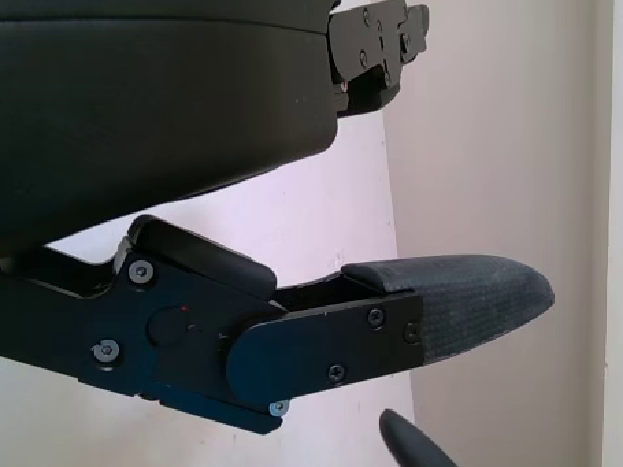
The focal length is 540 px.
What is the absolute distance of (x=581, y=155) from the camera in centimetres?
46.9

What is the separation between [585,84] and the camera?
1.473 feet

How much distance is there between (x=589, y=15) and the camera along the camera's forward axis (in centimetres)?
43.1

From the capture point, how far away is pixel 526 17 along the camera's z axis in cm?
44.5

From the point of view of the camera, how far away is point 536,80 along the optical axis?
1.504ft
